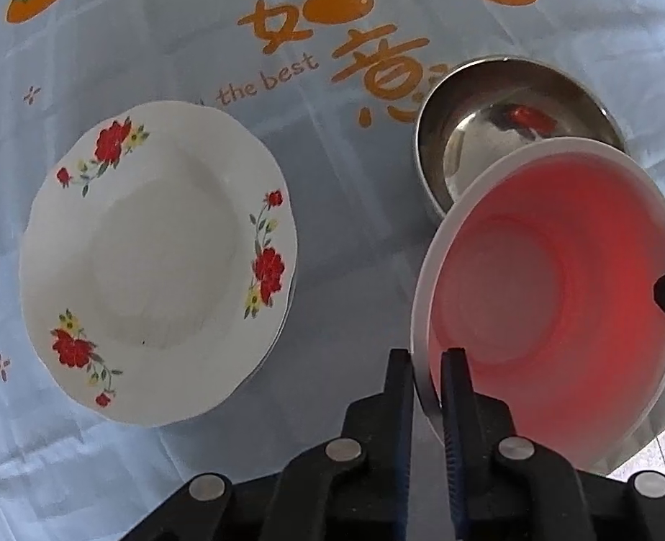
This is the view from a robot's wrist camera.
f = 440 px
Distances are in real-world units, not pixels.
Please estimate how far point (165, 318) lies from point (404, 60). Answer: 23.3 centimetres
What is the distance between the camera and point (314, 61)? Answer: 28.9 centimetres
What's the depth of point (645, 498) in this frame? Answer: 5.6 centimetres
